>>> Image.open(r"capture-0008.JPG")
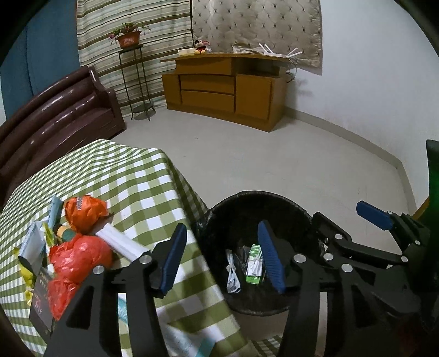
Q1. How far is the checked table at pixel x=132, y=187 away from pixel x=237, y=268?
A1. 24.5 cm

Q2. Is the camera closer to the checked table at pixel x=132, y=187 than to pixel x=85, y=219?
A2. no

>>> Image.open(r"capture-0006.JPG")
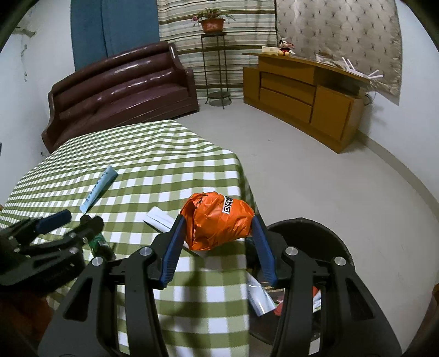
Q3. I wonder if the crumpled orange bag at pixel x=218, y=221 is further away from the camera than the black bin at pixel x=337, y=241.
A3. no

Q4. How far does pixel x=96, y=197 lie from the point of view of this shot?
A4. 20.5 cm

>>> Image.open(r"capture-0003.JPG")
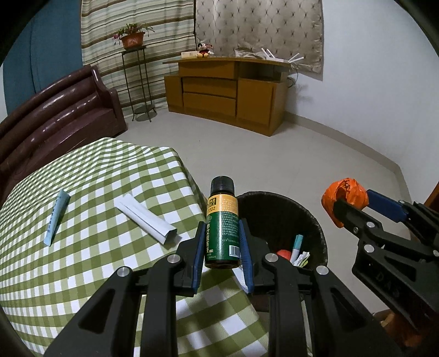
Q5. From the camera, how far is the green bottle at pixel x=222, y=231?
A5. 10.3 cm

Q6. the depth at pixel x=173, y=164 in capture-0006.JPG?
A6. 23.7 cm

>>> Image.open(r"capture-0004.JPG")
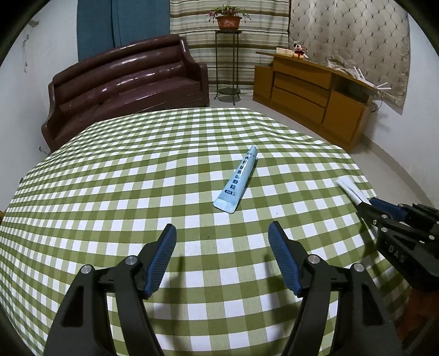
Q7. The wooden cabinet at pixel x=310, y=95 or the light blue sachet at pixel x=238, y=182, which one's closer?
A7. the light blue sachet

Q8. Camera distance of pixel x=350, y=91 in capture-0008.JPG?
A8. 106.1 cm

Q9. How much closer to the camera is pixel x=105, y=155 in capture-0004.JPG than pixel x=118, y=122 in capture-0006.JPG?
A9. 115.3 cm

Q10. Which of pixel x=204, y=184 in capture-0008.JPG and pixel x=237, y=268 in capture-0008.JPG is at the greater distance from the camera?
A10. pixel x=204, y=184 in capture-0008.JPG

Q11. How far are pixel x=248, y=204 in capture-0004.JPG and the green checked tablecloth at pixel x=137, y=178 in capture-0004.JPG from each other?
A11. 14.5 cm

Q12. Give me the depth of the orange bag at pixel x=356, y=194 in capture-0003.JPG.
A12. 11.4 cm

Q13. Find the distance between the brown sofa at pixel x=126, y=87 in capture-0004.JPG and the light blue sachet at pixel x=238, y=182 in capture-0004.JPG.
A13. 192.3 cm

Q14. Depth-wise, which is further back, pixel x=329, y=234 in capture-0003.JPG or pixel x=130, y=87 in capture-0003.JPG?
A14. pixel x=130, y=87 in capture-0003.JPG

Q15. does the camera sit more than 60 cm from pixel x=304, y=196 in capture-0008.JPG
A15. yes

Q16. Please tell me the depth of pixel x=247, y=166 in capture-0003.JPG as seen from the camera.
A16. 112.5 cm

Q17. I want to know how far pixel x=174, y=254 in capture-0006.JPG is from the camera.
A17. 8.4 cm

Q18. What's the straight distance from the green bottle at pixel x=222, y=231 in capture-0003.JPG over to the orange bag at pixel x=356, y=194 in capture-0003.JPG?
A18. 11.9 cm

